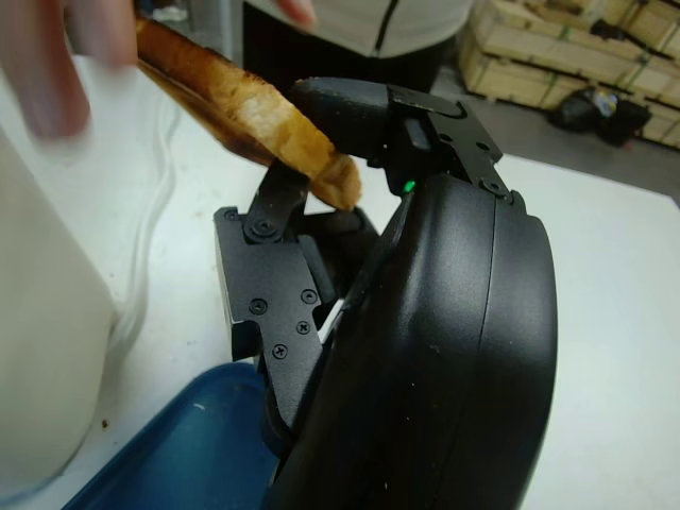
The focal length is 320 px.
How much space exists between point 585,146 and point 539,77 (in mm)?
611

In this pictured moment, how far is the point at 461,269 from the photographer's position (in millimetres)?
63

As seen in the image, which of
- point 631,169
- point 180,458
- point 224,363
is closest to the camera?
point 180,458

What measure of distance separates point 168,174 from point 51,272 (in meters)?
0.192

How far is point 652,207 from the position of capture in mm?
424

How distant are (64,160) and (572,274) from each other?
1.645 feet

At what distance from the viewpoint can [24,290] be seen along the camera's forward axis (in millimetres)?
120

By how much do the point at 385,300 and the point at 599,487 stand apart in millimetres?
253

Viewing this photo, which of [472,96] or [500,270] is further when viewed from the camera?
[472,96]

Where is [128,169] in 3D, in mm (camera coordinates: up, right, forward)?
(77, -193, 303)

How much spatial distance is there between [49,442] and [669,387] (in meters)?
0.417

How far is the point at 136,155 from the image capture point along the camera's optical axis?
31.8cm

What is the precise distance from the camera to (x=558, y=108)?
7.859 feet

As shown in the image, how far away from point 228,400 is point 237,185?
0.200 metres

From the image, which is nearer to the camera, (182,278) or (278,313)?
(278,313)

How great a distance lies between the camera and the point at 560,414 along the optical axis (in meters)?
0.223

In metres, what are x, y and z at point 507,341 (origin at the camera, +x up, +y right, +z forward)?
(-0.016, 0.032, 0.057)

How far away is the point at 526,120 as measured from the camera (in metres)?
2.391

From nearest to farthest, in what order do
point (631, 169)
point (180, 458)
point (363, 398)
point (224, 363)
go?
point (363, 398) < point (180, 458) < point (224, 363) < point (631, 169)

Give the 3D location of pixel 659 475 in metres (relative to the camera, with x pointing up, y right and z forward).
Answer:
(-0.153, 0.224, 0.205)

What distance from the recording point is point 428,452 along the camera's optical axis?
0.049 metres

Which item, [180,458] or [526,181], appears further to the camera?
[526,181]

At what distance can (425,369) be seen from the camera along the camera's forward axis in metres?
0.053
